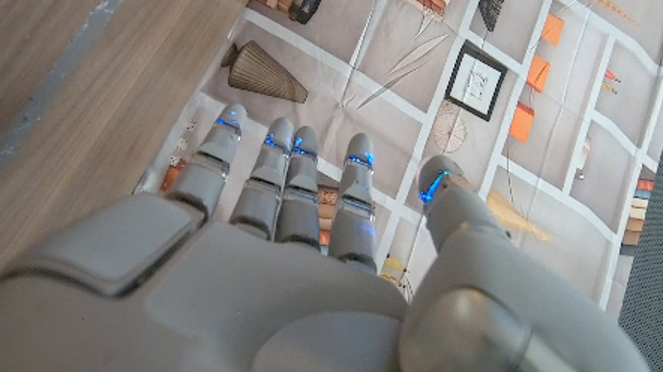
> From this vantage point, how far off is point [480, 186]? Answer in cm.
56.5 cm.
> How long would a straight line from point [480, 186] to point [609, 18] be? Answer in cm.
45.2 cm.
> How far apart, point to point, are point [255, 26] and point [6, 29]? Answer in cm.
36.6 cm.
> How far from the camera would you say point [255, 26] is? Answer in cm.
47.1 cm.
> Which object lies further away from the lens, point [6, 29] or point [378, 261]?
Point [378, 261].
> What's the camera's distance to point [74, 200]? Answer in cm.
27.1 cm.
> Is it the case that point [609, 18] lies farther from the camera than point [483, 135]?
Yes.
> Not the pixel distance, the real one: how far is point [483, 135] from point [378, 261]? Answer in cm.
26.8 cm.
